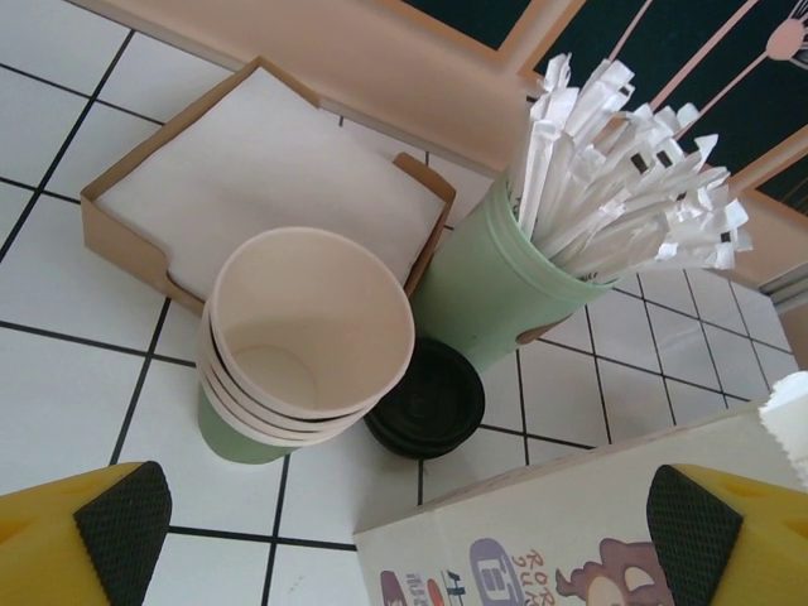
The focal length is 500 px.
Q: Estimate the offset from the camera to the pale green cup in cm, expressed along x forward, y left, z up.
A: (32.3, -6.7, 1.4)
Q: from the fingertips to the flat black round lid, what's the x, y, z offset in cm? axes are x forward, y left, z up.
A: (28.3, -2.1, -3.5)
